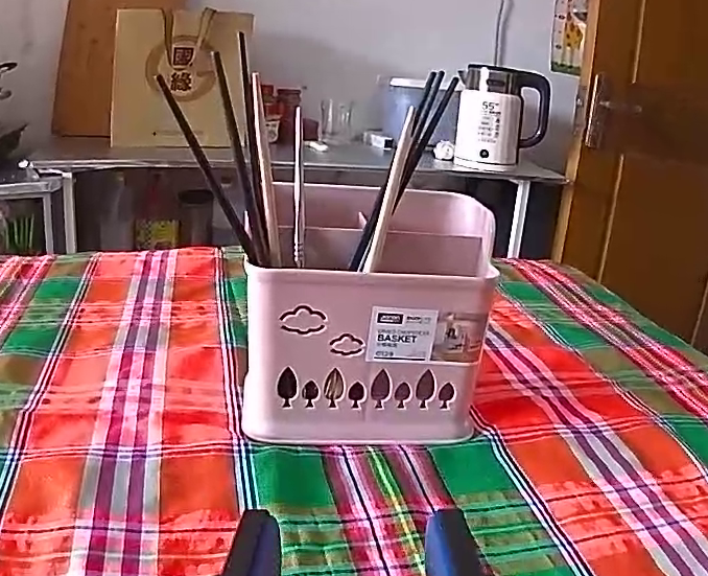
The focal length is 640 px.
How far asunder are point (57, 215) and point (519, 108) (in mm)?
1012

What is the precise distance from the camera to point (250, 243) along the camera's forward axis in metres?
0.35

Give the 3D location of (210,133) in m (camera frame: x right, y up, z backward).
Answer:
(-0.325, 0.357, -1.417)

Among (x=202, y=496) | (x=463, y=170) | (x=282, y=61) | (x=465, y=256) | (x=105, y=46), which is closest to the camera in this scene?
(x=202, y=496)

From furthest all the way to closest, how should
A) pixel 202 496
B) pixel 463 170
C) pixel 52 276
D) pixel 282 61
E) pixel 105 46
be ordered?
1. pixel 282 61
2. pixel 105 46
3. pixel 463 170
4. pixel 52 276
5. pixel 202 496

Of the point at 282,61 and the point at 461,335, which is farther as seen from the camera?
the point at 282,61

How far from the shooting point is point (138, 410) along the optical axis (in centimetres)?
38.8

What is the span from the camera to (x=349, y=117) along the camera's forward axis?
162.3cm

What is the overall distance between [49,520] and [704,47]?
181.8cm

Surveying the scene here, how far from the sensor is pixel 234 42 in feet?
4.46

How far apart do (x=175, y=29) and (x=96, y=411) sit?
1.15 metres

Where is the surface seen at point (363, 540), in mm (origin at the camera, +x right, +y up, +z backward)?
(5, -125, -301)

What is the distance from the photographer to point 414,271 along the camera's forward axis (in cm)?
40.4

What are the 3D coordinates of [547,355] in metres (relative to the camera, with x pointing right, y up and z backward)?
(0.165, -0.056, -0.527)

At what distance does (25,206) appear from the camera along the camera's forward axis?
1.20m

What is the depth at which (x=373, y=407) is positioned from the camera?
15.17 inches

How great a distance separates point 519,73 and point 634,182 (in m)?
0.45

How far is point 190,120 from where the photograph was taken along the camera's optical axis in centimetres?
139.3

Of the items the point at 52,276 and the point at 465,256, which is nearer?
the point at 465,256

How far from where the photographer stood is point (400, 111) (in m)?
1.58

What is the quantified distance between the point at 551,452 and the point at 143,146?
123.4cm

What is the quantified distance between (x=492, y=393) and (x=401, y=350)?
0.378 feet
